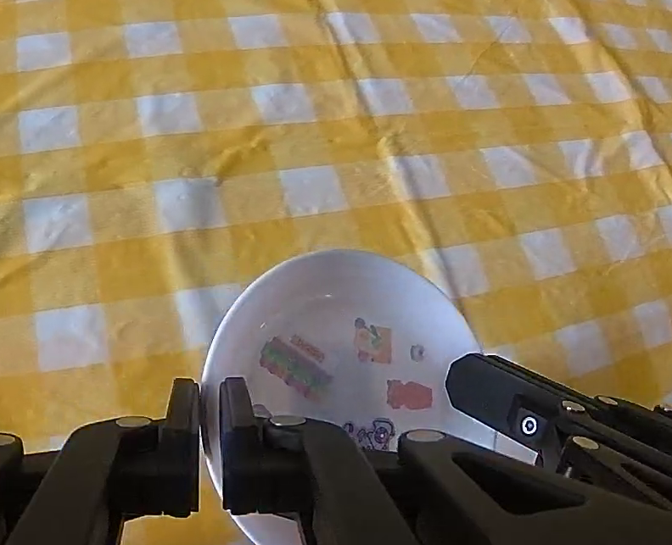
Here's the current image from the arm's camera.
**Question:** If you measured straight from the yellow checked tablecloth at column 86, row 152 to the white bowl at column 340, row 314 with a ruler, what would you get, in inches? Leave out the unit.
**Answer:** 6.7

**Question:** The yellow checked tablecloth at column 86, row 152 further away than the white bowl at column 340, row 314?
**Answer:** yes

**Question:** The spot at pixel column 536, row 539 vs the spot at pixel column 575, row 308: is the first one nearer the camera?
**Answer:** yes

